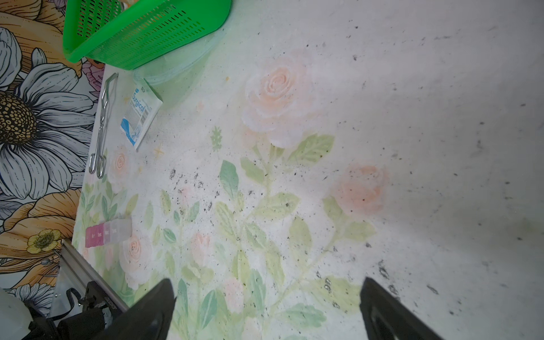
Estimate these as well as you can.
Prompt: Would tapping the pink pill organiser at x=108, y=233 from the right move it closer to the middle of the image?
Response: no

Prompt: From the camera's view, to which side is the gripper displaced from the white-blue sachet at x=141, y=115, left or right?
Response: right

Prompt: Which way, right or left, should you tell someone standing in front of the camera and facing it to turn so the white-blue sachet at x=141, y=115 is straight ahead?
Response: right

